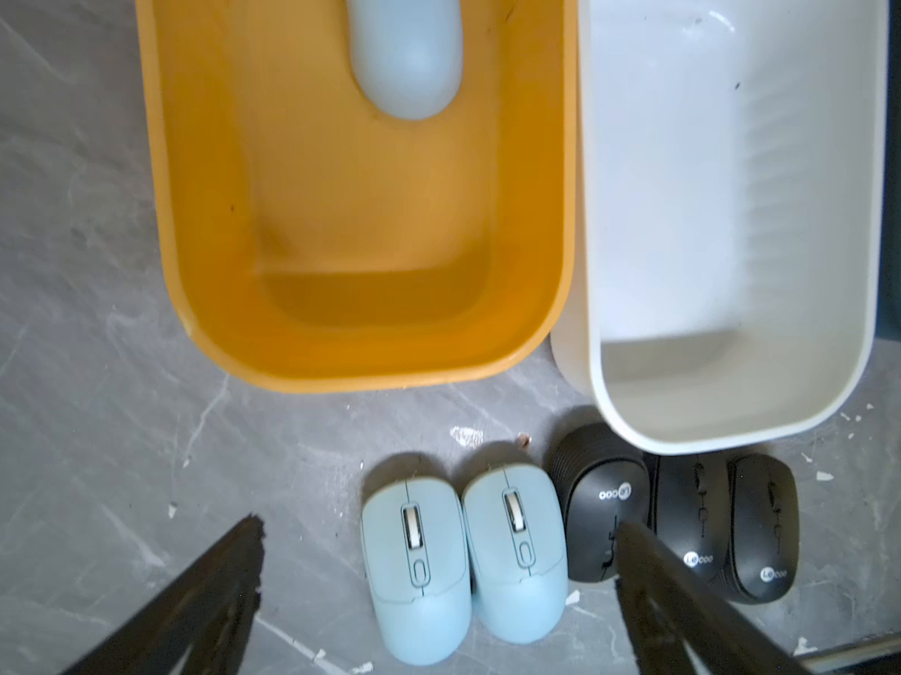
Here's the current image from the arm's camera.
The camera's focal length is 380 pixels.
**Question:** If the black mouse at [597, 472] stays put, which way does the pale blue mouse at [405, 34] go to reach it, right or left?
[1] left
[2] right
**Answer:** 2

**Question:** In the image, should the pale blue mouse at [405, 34] move up or down to reach the black mouse at [597, 472]?
[1] up
[2] down
**Answer:** 2

